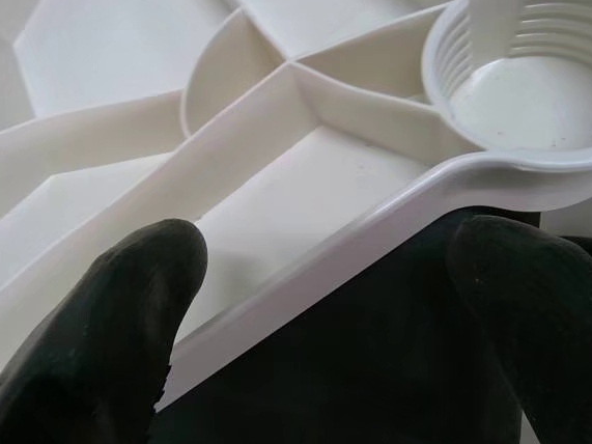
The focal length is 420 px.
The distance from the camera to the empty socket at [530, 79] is 12.3 cm.
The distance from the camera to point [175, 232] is 9.0 cm.
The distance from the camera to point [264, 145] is 14.7 cm.
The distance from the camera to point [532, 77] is 12.3 cm.
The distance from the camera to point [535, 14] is 11.4 cm.
